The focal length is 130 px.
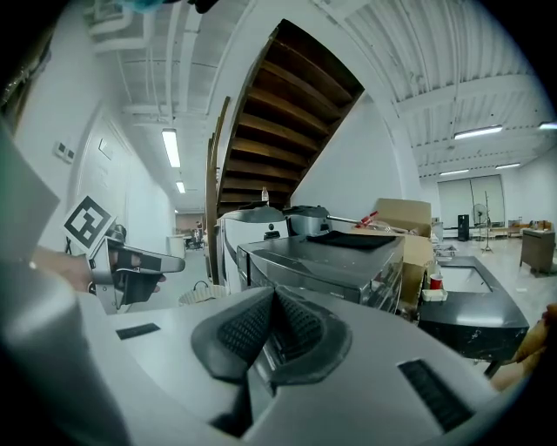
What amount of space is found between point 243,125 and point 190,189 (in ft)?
13.212

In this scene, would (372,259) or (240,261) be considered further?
(240,261)

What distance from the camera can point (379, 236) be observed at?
0.474 m

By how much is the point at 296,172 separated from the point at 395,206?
1451 millimetres

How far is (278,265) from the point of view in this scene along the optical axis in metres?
0.314

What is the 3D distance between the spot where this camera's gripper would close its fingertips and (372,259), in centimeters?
27.3

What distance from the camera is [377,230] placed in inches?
31.10

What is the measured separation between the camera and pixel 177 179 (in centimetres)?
334.3

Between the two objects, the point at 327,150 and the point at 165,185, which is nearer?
the point at 327,150

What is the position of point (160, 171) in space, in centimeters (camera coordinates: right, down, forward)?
(-305.8, -130.9, 267.9)

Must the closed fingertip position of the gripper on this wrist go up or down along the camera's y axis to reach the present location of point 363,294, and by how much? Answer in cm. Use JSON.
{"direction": "down", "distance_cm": 5.5}

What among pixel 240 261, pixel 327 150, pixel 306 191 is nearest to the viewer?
pixel 240 261

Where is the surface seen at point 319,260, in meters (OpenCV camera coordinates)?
(0.107, 0.099, 0.306)

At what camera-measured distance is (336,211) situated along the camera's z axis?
164.2 cm

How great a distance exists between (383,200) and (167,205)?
5225 millimetres

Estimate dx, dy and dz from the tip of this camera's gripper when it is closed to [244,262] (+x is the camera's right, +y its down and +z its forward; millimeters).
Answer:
(-115, 109, 382)

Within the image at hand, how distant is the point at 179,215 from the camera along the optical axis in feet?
12.338

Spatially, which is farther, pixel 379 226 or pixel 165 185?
pixel 165 185

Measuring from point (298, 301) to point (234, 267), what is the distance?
973 mm

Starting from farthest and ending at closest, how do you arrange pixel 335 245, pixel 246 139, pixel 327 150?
pixel 327 150, pixel 246 139, pixel 335 245

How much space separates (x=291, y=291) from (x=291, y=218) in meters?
1.408

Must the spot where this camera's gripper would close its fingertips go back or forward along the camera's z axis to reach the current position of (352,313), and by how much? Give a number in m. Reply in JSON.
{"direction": "back", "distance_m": 0.047}

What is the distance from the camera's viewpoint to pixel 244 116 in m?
1.073

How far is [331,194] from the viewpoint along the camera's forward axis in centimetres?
167.5

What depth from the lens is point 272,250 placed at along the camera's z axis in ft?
1.545

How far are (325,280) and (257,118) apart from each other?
152.1 centimetres

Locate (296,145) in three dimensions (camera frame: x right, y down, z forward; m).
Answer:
(0.256, -0.976, 1.548)
